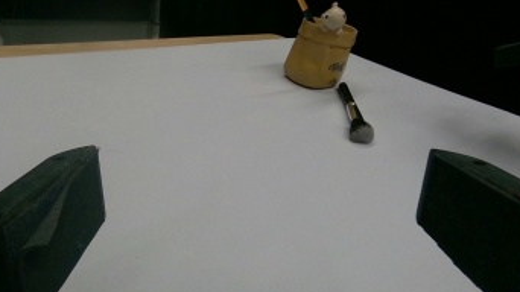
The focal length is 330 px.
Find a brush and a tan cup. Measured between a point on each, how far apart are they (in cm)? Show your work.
Brush: pixel (362, 131), depth ~ 32.8 cm
Tan cup: pixel (320, 53), depth ~ 41.5 cm
Gap in the image plane ~ 10.2 cm
Depth gap = 41.5 - 32.8 = 8.7 cm
Distance = sqrt(gap in the image plane**2 + depth gap**2) = sqrt(10.2**2 + 8.7**2) = 13.4 cm
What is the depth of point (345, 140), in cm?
33.4
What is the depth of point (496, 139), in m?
0.414
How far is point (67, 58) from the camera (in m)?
0.382
